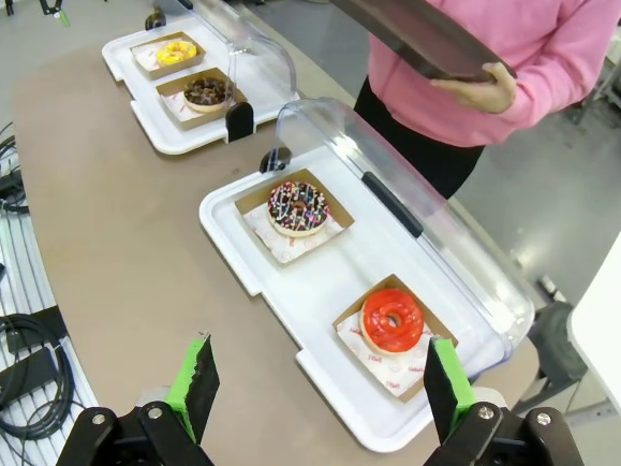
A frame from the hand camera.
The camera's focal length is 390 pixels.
**Question:** Between the spot at pixel (618, 53) and the red donut near (393, 320), how far is it? (Unit: cm)
**Answer:** 499.8 centimeters

**Question:** Judge whether the red donut near (393, 320) lies more than 27 centimeters away from the camera.
**Answer:** yes

**Question:** Nearer to camera: the spot at pixel (618, 53), or the spot at pixel (64, 144)?
**Answer:** the spot at pixel (64, 144)

